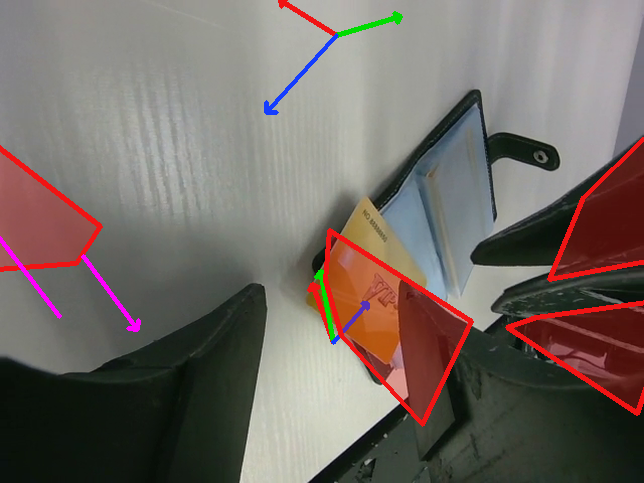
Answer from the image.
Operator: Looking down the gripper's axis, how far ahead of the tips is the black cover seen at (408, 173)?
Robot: Around 7cm
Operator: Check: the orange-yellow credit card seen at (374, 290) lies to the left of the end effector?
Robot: No
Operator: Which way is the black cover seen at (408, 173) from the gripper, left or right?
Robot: Right
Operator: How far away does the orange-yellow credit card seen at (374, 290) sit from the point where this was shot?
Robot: Around 19cm
